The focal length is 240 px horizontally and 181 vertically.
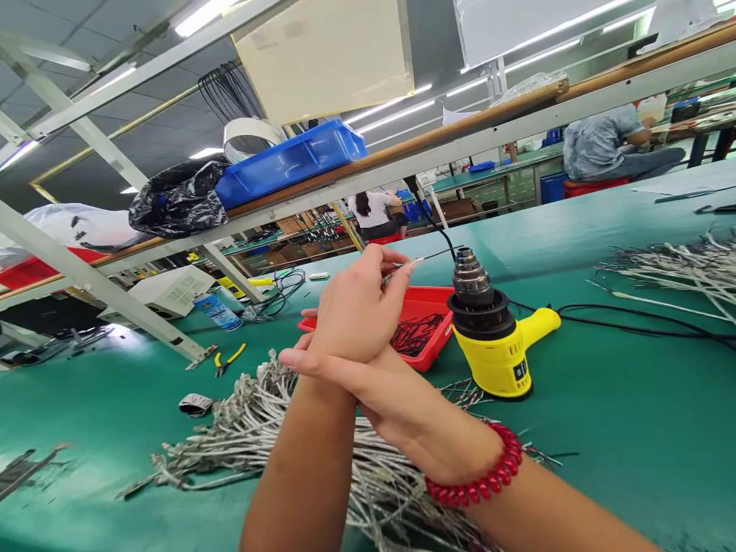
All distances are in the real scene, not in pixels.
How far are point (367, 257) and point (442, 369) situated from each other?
0.364m

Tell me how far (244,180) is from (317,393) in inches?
15.71

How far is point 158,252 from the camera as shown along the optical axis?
0.523 m

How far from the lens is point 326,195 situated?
0.385 m

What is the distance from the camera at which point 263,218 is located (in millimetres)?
430

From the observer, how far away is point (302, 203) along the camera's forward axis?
401mm

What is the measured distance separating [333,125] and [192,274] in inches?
60.93

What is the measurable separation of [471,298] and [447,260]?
1.381 meters

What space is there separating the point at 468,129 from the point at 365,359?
378 millimetres

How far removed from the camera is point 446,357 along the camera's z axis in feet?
1.417

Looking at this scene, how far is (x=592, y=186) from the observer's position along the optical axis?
219.2 cm

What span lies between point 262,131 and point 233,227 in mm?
216

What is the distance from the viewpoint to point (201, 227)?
355mm

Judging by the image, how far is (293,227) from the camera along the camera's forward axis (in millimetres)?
3643

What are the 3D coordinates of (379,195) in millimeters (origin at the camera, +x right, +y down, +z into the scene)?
(136, -1209, 2707)

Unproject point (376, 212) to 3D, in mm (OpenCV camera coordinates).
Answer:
(103, -950, 2675)

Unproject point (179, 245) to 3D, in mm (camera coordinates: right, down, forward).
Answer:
(-391, -85, 498)

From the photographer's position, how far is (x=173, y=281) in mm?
1327
